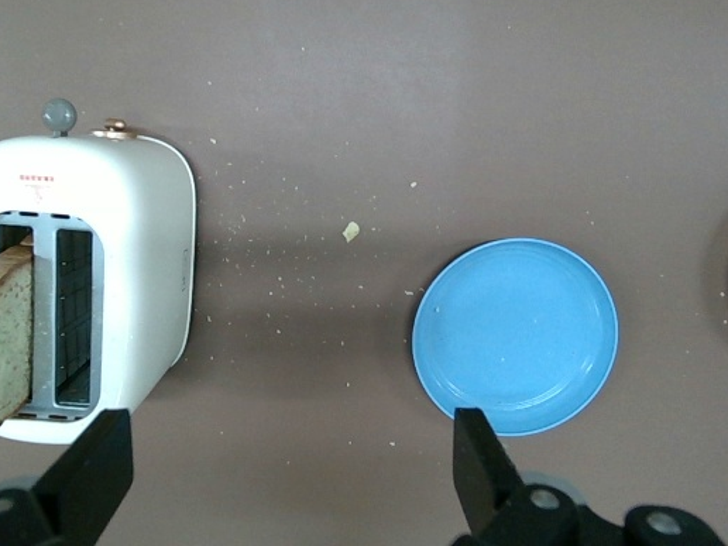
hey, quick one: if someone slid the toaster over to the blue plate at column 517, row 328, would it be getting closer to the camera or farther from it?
farther
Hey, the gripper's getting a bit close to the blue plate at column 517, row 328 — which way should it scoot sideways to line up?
right
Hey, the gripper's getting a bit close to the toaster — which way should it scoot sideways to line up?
left
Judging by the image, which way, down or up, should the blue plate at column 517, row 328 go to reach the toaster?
up
